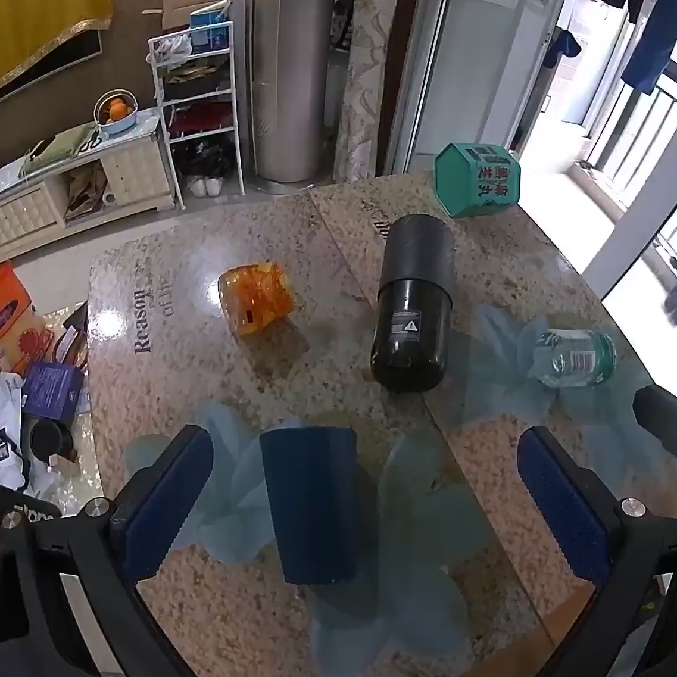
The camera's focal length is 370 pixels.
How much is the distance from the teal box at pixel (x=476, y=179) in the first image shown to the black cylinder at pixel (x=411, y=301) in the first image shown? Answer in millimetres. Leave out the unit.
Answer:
228
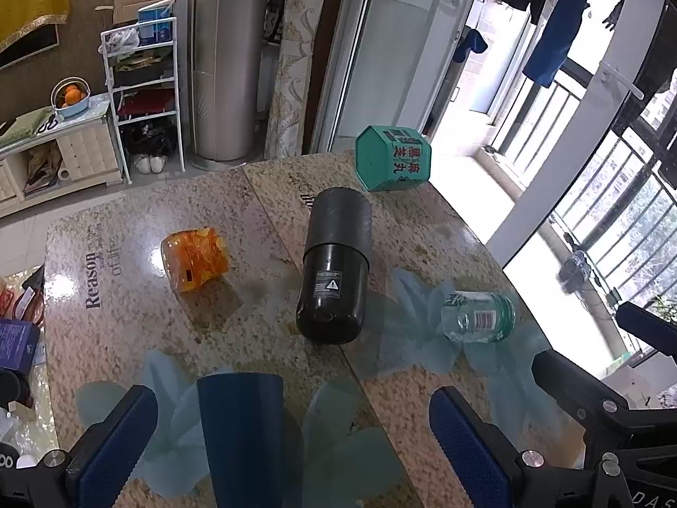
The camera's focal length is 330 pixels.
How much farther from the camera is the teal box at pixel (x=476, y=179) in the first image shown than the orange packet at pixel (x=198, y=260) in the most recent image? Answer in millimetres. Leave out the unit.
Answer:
116
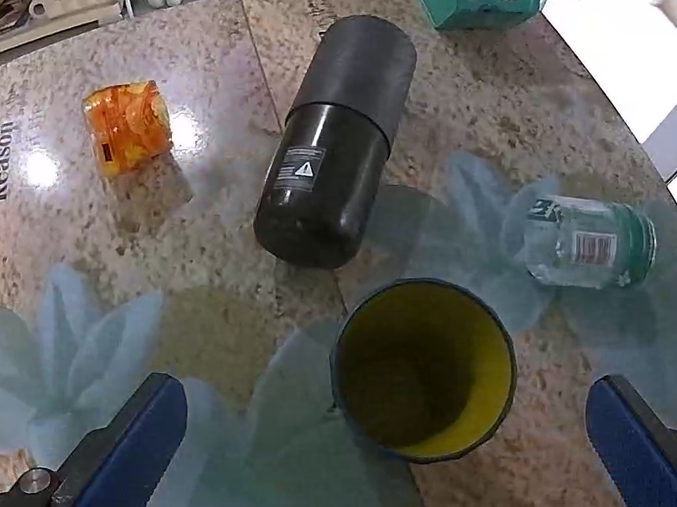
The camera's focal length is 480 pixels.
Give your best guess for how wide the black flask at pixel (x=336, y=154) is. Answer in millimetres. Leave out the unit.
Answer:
70
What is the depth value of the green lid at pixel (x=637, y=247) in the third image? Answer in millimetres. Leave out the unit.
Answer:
297
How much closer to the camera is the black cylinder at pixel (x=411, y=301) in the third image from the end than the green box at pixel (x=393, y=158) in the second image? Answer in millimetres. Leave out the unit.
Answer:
113
